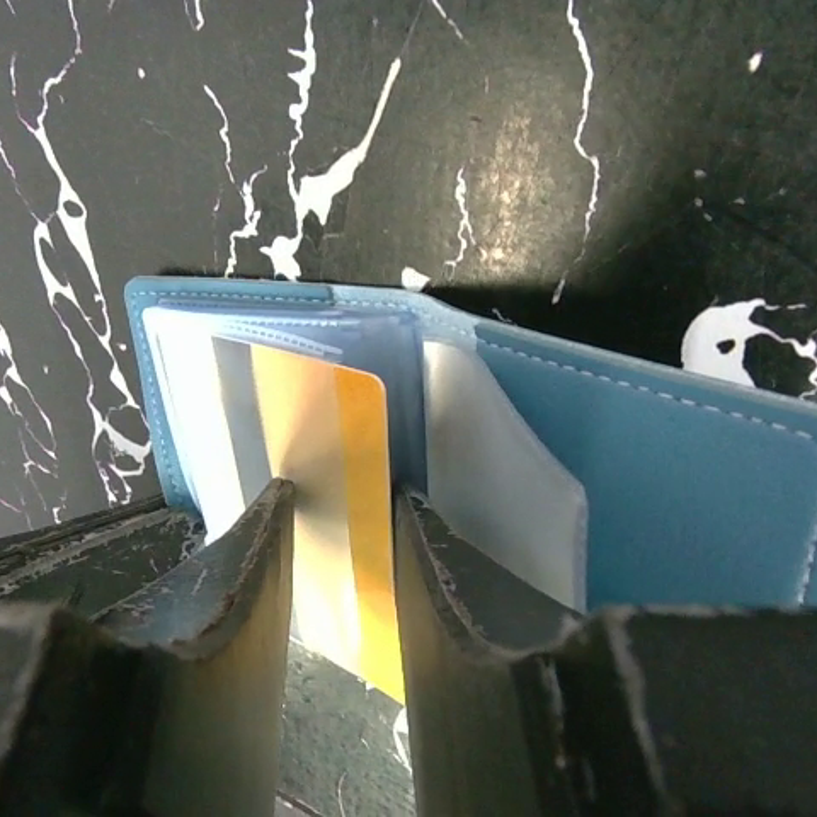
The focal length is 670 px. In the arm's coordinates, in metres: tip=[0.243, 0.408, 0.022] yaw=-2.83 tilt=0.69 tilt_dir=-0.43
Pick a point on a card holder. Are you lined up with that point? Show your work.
Card holder: at (731, 492)
Going straight down, the gripper lands at: (346, 502)
Offset right in the picture ≈ 0.072 m
Offset up in the picture ≈ 0.026 m
Picture right, in the arm's axes = (cos(yaw), sin(yaw)) = (cos(-2.83), sin(-2.83)) = (-0.952, -0.307)
Picture up, in the arm's axes = (-sin(yaw), cos(yaw)) = (0.307, -0.952)
Move = offset right · picture right + offset up · picture up = 0.072 · (-0.952, -0.307) + 0.026 · (0.307, -0.952) = (-0.061, -0.047) m
Goal = tip + move = (0.243, 0.408) + (-0.061, -0.047) = (0.182, 0.361) m
Length of the move = √((-0.061)² + (-0.047)²) = 0.077 m
Lined up (within 0.02 m)? 0.077 ≥ 0.02, so no
